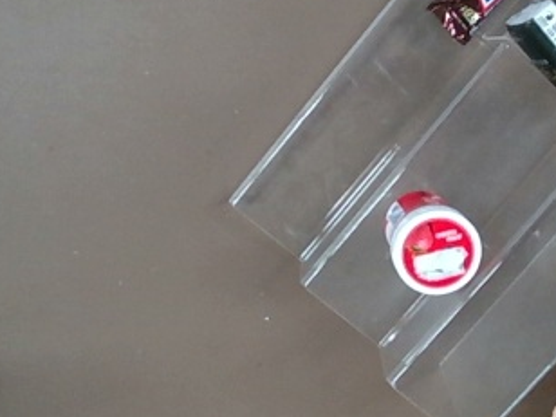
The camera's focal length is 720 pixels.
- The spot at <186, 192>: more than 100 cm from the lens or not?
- No
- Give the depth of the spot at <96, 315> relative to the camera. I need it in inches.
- Roughly 25.3 in
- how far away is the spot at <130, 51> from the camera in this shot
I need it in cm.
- Roughly 59.5 cm
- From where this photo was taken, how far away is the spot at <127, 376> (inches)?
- Roughly 25.6 in
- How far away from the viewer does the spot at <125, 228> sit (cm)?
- Roughly 62.5 cm
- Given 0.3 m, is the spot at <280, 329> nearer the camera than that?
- No
